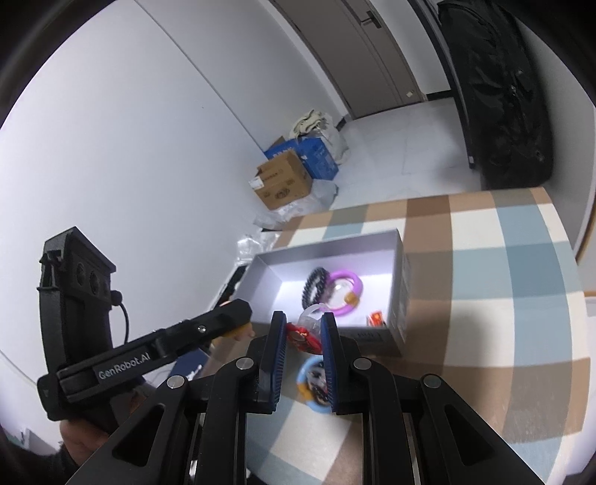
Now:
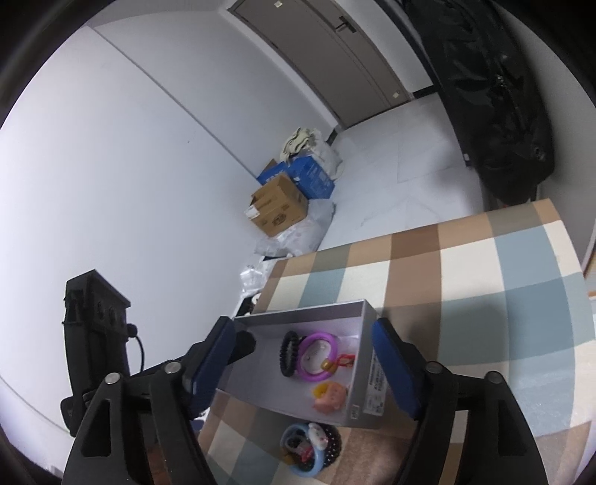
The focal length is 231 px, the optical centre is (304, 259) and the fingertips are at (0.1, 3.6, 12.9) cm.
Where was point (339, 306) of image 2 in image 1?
[372, 236]
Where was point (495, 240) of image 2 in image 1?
[497, 210]
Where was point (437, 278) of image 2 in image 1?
[448, 233]
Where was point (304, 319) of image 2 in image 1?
[334, 253]
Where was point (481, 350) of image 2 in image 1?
[489, 289]
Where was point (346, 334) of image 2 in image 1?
[366, 273]
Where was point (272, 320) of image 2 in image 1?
[300, 254]
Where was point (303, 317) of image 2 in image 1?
[333, 250]
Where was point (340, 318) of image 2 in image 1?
[370, 251]
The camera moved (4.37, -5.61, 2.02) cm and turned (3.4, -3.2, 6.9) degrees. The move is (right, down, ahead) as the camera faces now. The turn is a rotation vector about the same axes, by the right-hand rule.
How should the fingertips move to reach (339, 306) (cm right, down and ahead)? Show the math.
In image 1: (372, 236)
Lens distortion: small
Corrected for the turn = (372, 236) rotated by (-3.4, 3.2, -6.9) degrees = (383, 241)
Parallax in y = 241 - 306 = -65 px
Pixels from centre = 241 - 259 = -18 px
Depth = (focal length * move down - pixels from centre * move ahead) / parallax = (231 * (-5.61) - (-18) * 2.02) / (-65) = (-1295.91 - (-36.36)) / (-65) = -1259.55 / (-65) = 19.4 cm
Right of the camera: about 3.1 cm
Down from the camera: about 4.1 cm
Offset = (right, down, depth) - fingertips = (3.1, 4.1, 19.4) - (0.1, 3.6, 12.9) = (3.0, 0.5, 6.5) cm
Between the fingers? no
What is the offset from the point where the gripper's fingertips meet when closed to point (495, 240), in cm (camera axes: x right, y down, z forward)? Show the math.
In image 1: (497, 210)
Lens distortion: too large to triangulate
Depth by eye: about 17.0 cm
Right of the camera: about 19.1 cm
Down from the camera: about -1.9 cm
Offset = (right, down, depth) - fingertips = (19.1, -1.9, 17.0) - (0.1, 3.6, 12.9) = (19.0, -5.5, 4.1) cm
Between the fingers? no
